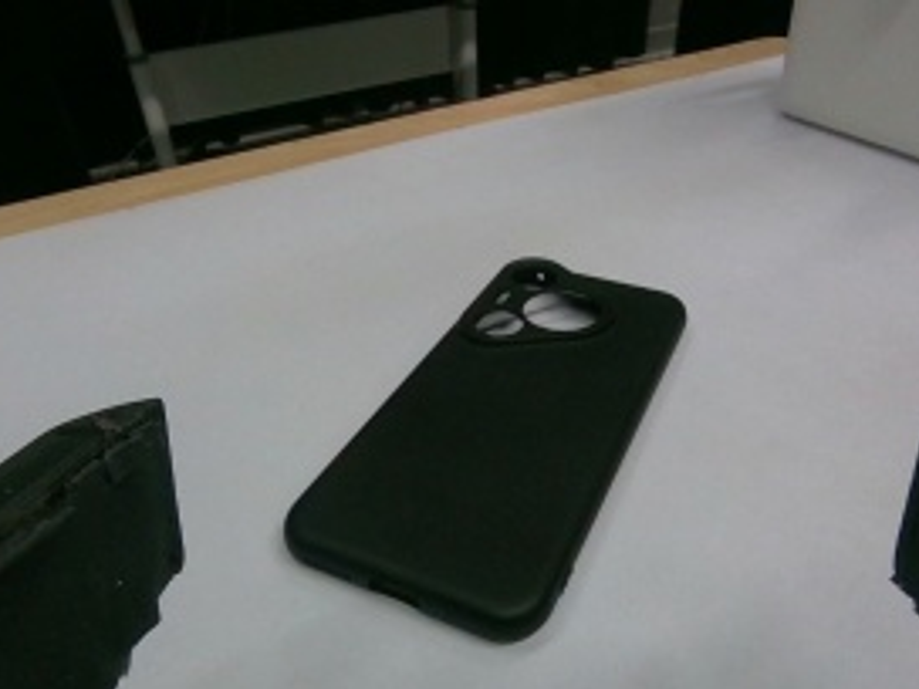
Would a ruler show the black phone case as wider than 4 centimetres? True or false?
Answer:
True.
